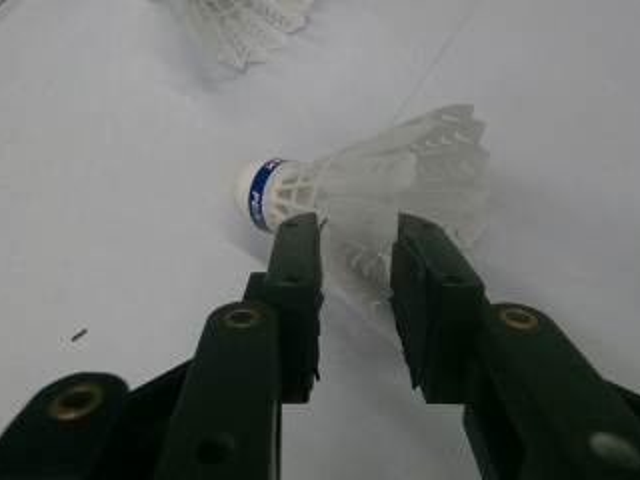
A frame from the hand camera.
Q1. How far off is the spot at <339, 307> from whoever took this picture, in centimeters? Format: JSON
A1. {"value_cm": 14.3}

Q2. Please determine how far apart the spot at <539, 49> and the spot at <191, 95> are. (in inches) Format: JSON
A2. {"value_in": 5.7}

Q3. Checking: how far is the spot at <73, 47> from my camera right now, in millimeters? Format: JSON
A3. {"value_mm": 224}

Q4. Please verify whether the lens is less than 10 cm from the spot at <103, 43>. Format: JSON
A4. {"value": false}

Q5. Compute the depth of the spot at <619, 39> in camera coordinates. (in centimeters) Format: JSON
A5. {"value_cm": 16.4}

